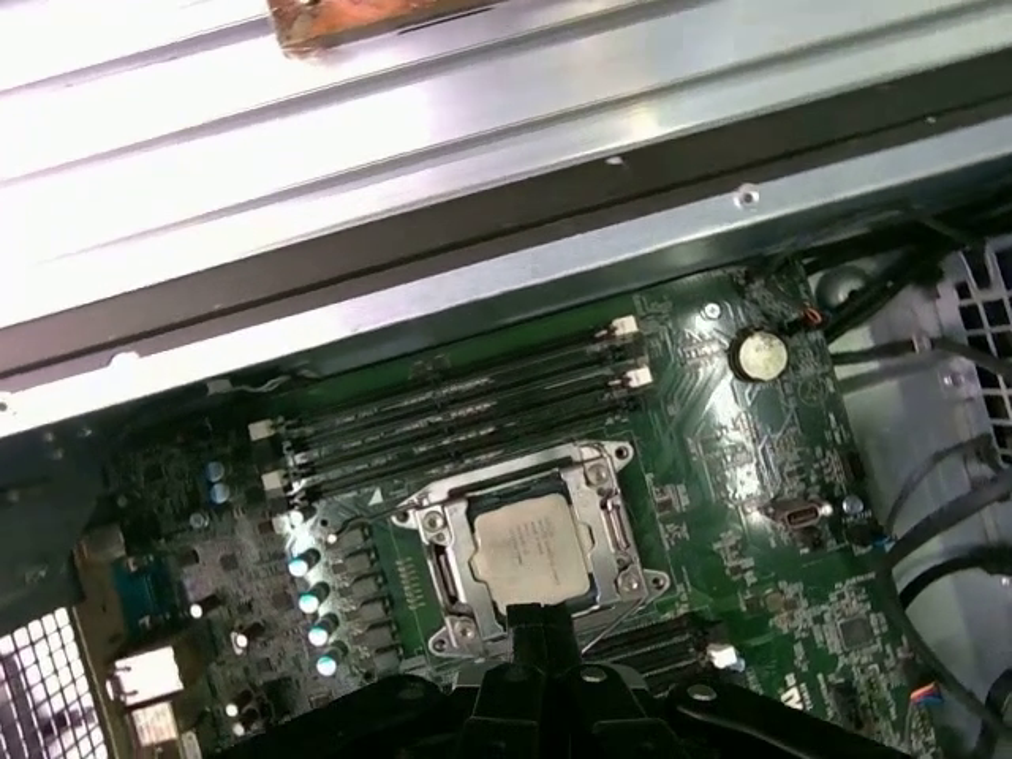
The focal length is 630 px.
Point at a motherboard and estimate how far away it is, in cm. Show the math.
Pixel: (634, 459)
Edge pixels: (193, 658), (865, 504)
Apparent size = √((865 − 193)² + (658 − 504)²) = 689 px
True size ≈ 27.9 cm
Distance = focal length × true size / apparent size = 630 × 27.9 / 689 = 25.5 cm
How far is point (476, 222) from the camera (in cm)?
10.9
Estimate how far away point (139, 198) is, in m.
0.281
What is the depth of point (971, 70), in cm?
11.0
